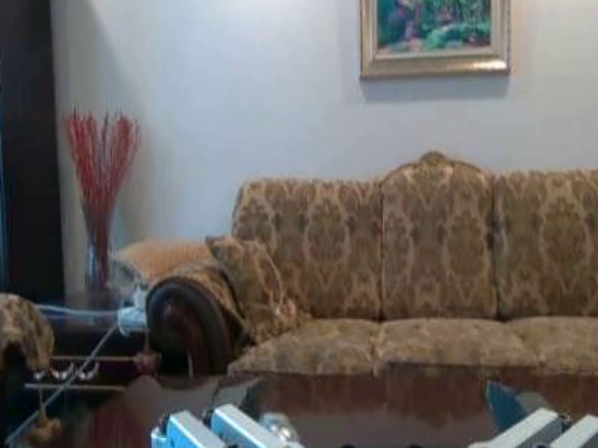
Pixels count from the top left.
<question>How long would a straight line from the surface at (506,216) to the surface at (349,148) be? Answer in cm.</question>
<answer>86.0</answer>
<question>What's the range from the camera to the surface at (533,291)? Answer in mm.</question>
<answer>1912</answer>
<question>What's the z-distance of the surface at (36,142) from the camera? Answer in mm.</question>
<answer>2677</answer>
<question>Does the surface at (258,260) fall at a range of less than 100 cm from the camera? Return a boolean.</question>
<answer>false</answer>
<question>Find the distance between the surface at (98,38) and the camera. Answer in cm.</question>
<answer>277.4</answer>
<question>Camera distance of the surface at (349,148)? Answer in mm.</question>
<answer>2468</answer>
